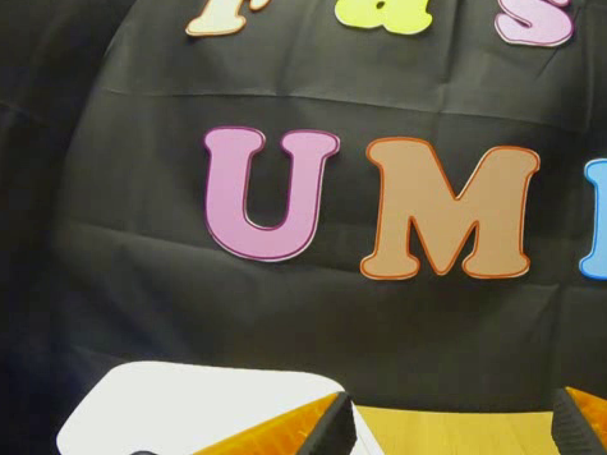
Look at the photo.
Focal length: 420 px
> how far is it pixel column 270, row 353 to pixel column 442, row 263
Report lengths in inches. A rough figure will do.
16 in
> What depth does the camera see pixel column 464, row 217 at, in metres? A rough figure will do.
0.70 m
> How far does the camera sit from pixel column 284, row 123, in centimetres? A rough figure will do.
80 cm
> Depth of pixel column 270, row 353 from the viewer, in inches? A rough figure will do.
32 in
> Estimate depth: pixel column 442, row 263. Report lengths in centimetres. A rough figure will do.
71 cm
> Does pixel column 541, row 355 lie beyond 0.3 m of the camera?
yes
